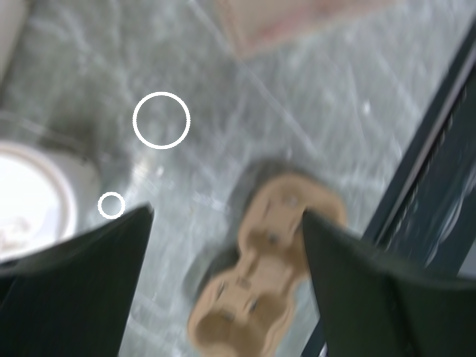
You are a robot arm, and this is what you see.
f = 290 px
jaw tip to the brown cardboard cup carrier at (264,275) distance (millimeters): 172
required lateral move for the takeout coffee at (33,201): left
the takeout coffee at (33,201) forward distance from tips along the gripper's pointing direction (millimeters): 22
